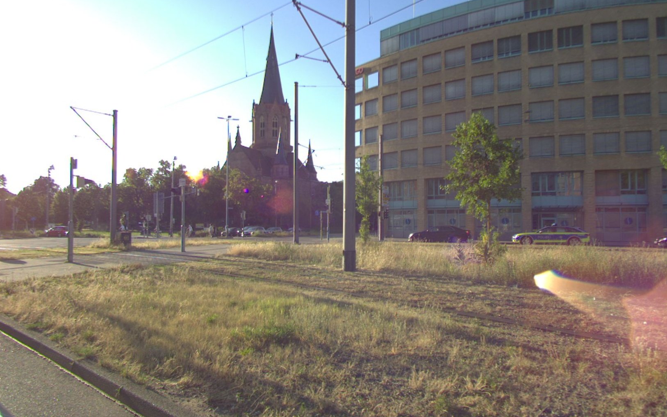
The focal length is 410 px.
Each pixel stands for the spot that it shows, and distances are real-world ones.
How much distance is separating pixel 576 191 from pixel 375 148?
22401mm

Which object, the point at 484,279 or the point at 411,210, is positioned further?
the point at 411,210

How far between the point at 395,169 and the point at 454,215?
8.96 m

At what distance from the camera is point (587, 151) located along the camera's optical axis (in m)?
40.4

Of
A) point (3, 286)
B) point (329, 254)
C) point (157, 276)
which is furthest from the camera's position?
point (329, 254)

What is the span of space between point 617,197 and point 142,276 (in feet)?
145

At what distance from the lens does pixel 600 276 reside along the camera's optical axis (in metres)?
8.37

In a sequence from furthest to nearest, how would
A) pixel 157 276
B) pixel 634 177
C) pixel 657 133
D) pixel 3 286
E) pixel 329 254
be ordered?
pixel 634 177 > pixel 657 133 > pixel 329 254 > pixel 157 276 > pixel 3 286

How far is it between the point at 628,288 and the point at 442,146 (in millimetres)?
39930

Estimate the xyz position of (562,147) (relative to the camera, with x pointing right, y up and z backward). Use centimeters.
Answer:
(2273, 590, -4129)

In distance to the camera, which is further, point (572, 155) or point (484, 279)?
point (572, 155)

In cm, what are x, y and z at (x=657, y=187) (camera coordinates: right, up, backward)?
(3009, 186, -3892)

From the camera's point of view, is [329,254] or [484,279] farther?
[329,254]

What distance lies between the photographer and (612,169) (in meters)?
40.3

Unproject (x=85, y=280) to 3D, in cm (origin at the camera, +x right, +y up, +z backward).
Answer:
(-603, -171, -979)

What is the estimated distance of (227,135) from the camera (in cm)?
5030

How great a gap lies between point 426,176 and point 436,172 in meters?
1.27

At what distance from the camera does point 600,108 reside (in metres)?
40.4

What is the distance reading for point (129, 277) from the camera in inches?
414

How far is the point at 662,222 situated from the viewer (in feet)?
127

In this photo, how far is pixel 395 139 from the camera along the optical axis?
5013 cm

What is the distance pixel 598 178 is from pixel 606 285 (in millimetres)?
38604

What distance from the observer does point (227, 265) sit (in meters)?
13.7
